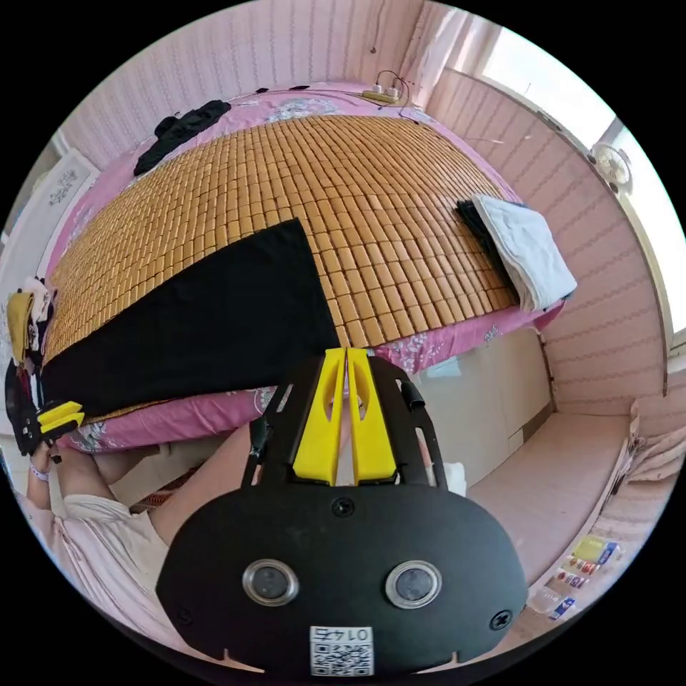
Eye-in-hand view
> From where this photo was taken, how far away is point 301,218? Use cm. Leave out the unit.
28.6
> Which of the two, point 364,322 or point 420,207, is further from the camera?
point 420,207
> Does point 364,256 sit beyond the 47 cm mark from the camera? Reply YES or NO.
NO
> What's the distance to point 458,399 from the camera position? Use cm. Leave out the unit.
79.8
> Is it more than 60 cm from the camera to point 394,241? Reply YES or NO.
NO
> Please tell me the depth of point 343,324 as seen from the camera. Use cm. Leave out the unit.
26.3
> How far does point 394,241 sit from point 420,207? Use cm. Leave out the unit.
12.2
